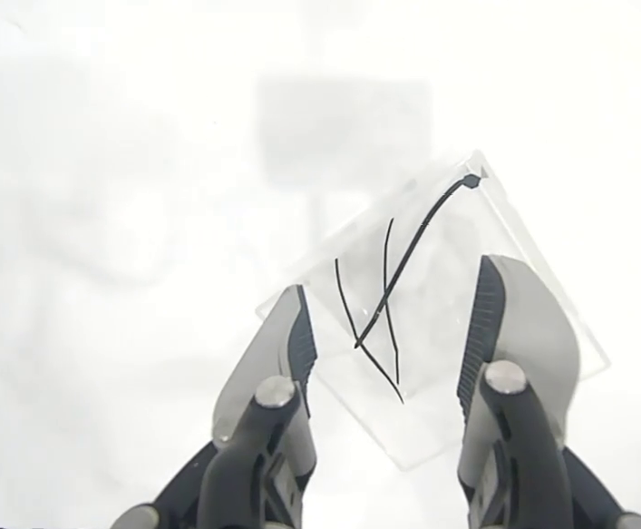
Query: depth of point <347, 318>
(in cm) Tell me briefly.
Result: About 19.2 centimetres from the camera.
Query: How far away does point <98, 390> sit from the point where this was shot (cm)? Tell me briefly.
Result: I'd say 23.3 centimetres.
Query: Camera-wise, point <499, 60> or point <269, 121>, which is closer? Tell me briefly.
Result: Point <499, 60> is in front.
Query: Along the viewing direction, how far away is point <499, 197> (cm)? Tell me briefly.
Result: It's about 16.0 centimetres away.
Query: How far apart, point to point, are point <269, 121> and point <98, 390> (cm)? Tell me briefly.
Result: The distance is about 16.9 centimetres.
Query: Tell me the distance from the viewpoint to point <627, 356>. (in cm) Tell me briefly.
Result: I'd say 17.1 centimetres.
